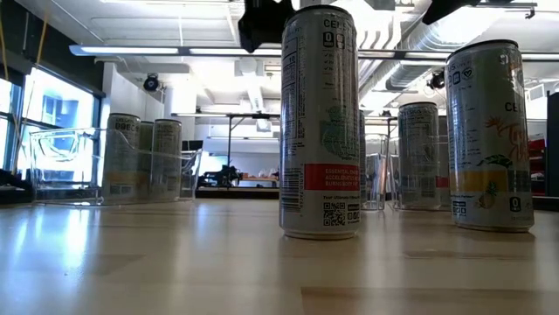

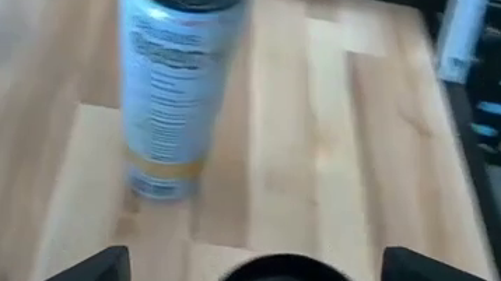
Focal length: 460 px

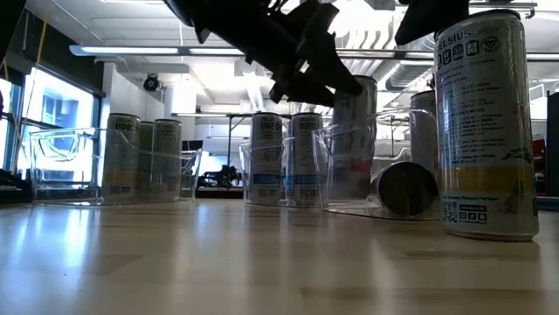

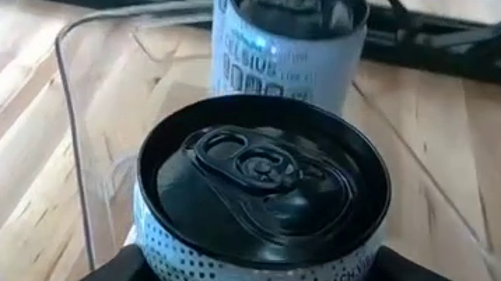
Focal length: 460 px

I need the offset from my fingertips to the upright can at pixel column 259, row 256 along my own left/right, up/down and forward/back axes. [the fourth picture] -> Go 0.3 cm to the left, 1.6 cm up and 2.4 cm back.
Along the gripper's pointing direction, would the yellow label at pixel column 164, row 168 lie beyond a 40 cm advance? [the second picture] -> Nope
